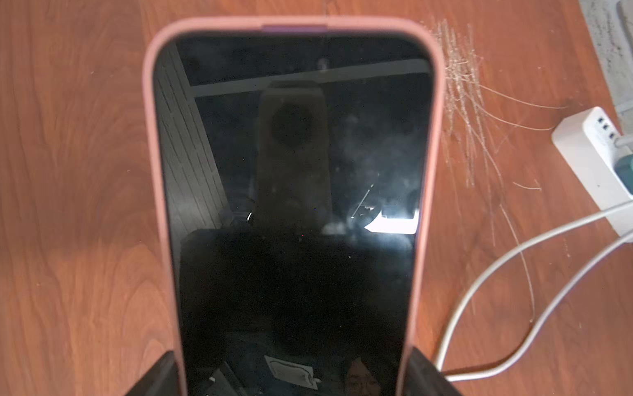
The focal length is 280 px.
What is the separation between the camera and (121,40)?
21.0cm

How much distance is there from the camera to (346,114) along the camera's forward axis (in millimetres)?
71

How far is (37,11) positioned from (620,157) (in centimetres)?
59.0

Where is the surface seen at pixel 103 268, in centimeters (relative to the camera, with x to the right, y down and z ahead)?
(-14.9, 4.6, 18.0)

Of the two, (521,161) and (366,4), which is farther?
(521,161)

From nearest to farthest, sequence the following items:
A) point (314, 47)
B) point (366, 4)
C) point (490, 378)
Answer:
point (314, 47) < point (490, 378) < point (366, 4)

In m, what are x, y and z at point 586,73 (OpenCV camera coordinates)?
(0.368, -0.160, 0.414)

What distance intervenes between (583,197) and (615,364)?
17.4 cm

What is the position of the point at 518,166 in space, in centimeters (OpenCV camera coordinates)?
(22.9, -3.3, 33.7)

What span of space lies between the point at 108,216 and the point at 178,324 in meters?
0.147

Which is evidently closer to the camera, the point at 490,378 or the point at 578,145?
the point at 490,378

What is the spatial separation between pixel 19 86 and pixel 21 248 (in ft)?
0.357

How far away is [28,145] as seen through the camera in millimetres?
177

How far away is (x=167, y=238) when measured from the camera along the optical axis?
8.0 cm

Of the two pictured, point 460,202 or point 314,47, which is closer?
point 314,47

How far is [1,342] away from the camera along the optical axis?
15.5cm

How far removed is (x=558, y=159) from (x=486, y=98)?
118 mm

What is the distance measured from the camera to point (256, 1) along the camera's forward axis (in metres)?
0.259

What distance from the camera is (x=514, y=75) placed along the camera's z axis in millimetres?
362

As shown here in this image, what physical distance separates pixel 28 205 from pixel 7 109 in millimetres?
67

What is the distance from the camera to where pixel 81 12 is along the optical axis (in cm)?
20.3

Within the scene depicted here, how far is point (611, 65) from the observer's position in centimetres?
47.4

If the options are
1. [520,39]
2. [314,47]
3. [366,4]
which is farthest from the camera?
[520,39]
